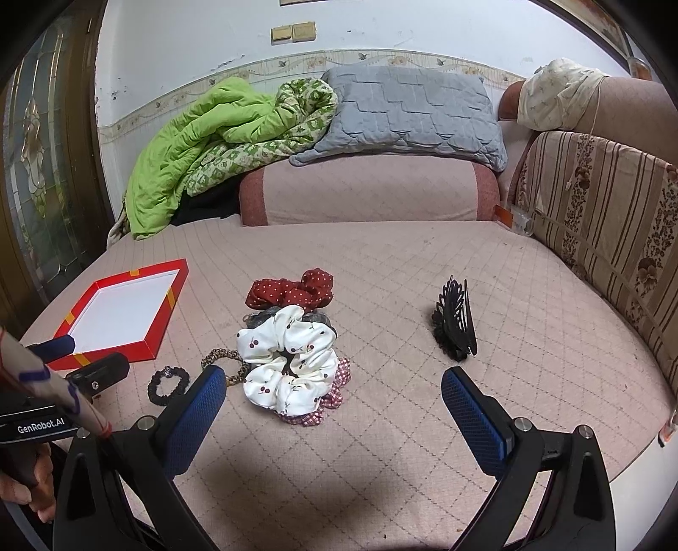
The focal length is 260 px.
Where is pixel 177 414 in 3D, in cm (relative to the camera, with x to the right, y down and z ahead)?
(-5.2, 4.0, 6.7)

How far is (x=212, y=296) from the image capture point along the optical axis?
0.40 metres

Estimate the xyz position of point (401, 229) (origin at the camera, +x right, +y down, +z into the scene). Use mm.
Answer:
(162, -151, 599)

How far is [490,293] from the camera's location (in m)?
0.36

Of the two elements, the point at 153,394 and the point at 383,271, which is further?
the point at 383,271

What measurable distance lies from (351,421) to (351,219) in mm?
582

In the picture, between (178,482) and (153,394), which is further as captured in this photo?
(153,394)

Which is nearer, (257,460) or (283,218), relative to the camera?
(257,460)

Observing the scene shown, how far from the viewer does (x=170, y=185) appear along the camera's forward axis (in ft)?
2.20

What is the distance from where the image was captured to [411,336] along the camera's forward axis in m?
0.30

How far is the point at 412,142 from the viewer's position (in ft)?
2.03

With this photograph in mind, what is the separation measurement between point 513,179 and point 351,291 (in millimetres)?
654

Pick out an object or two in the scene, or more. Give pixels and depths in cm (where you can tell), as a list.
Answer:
- red-checked scrunchie (344, 370)
- red dotted scrunchie (293, 290): 26.0 cm

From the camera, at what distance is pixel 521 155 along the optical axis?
21.66 inches

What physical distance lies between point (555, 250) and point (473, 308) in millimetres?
413

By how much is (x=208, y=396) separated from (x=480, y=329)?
1.053ft

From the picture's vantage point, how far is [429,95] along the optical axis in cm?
59.1

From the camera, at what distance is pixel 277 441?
196 mm
